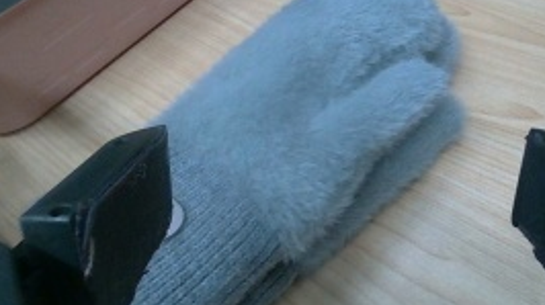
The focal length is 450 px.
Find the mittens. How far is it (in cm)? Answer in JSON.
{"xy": [316, 142], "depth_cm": 19.0}
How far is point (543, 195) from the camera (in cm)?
8.6
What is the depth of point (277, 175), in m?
0.184
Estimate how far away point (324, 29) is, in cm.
21.5
